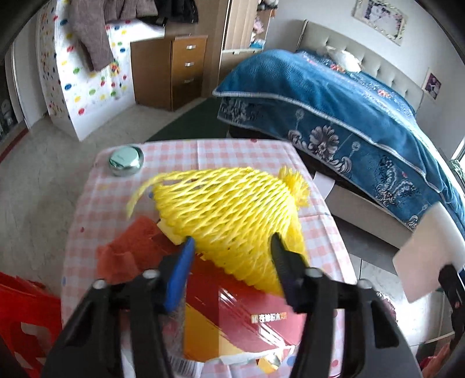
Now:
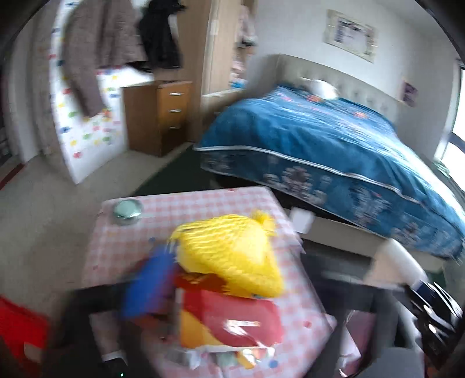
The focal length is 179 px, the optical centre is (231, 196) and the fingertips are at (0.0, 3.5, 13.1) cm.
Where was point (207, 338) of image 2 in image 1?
[223, 346]
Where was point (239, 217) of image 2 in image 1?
[261, 172]
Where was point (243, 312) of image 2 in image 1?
[265, 302]
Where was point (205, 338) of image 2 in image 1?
[220, 347]
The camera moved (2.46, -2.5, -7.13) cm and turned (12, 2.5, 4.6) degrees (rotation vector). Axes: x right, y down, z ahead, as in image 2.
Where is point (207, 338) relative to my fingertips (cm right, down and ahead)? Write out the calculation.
In image 1: (223, 346)
Lens distortion: large, but it has little effect on this depth
With the camera's turn undone = (223, 346) rotated by (-12, -2.5, -4.6) degrees = (229, 426)
Parallax in y = 426 - 338 = 88 px
Pixels from centre = 426 - 196 = 230 px
Depth = (focal length × move down - pixels from centre × move ahead) / parallax = (179 × (-2.5) - 230 × (-7.13)) / 88 = (-447.5 - (-1639.9)) / 88 = 1192.4 / 88 = 13.6 cm
Right of the camera ≈ -2.4 cm
Down from the camera ≈ 14.1 cm
Offset = (right, down, depth) - fingertips = (-2.4, 14.1, 13.6) - (0.0, 3.5, 13.1) = (-2.4, 10.6, 0.5) cm
Between the fingers? no
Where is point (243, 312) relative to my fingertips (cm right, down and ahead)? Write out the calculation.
In image 1: (265, 302)
Lens distortion: too large to triangulate
Depth by eye ≈ 19.3 cm
Right of the camera ≈ 1.4 cm
Down from the camera ≈ 14.7 cm
Offset = (right, down, depth) - fingertips = (1.4, 14.7, 19.3) - (0.0, 3.5, 13.1) = (1.4, 11.2, 6.2) cm
Between the fingers? no
